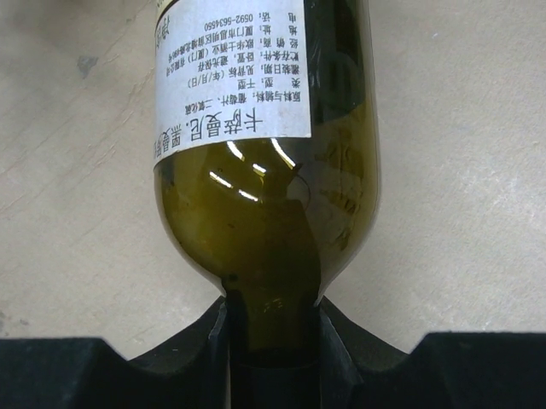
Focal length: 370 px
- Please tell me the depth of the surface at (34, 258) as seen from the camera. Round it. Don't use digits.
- Twenty-four centimetres
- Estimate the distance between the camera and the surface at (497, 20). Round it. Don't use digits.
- Nineteen centimetres
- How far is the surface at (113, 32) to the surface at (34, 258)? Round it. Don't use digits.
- Sixteen centimetres
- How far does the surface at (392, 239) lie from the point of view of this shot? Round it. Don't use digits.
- Eighteen centimetres
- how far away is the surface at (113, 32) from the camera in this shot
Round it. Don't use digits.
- Twenty-six centimetres
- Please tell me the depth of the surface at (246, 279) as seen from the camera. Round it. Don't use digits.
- Ten centimetres
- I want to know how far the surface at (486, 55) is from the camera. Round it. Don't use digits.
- Nineteen centimetres
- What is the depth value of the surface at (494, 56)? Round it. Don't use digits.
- Nineteen centimetres
